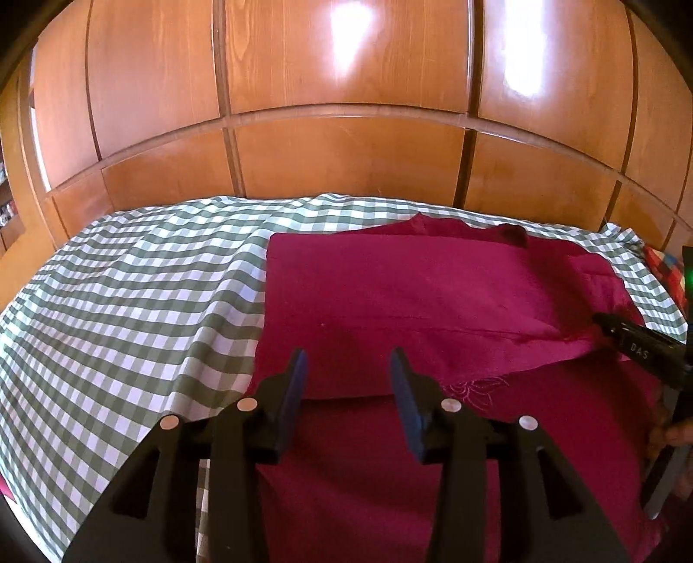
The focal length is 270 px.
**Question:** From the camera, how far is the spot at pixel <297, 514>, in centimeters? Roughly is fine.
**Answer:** approx. 9 centimeters

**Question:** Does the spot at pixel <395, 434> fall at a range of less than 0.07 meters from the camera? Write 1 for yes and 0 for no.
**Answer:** 0

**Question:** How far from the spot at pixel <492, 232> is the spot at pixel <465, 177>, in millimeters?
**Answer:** approx. 160 millimeters

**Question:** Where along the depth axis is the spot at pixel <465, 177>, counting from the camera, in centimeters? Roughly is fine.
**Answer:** approx. 38 centimeters

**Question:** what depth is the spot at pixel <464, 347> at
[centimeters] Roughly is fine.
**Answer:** approx. 15 centimeters

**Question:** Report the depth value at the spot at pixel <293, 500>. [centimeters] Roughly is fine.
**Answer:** approx. 10 centimeters

